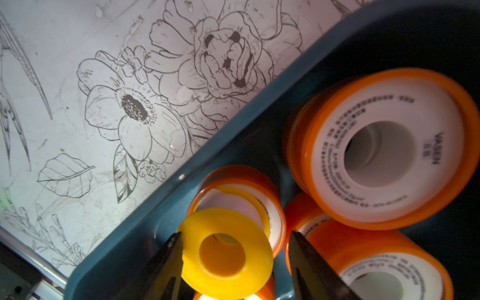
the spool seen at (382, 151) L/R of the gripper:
right
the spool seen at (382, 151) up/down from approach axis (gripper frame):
up by 4.5 centimeters
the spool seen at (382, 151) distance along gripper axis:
1.9 centimeters
